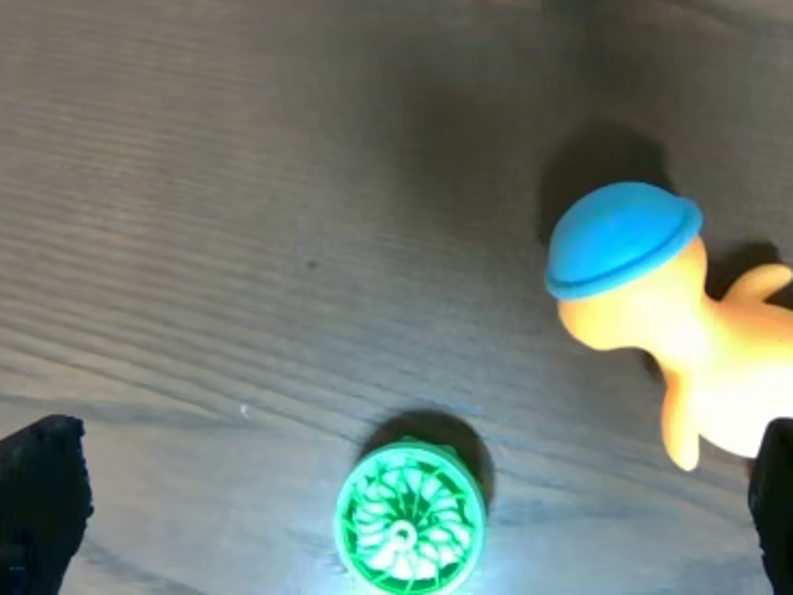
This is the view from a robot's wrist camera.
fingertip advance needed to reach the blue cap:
11.9cm
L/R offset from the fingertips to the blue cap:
6.8cm right
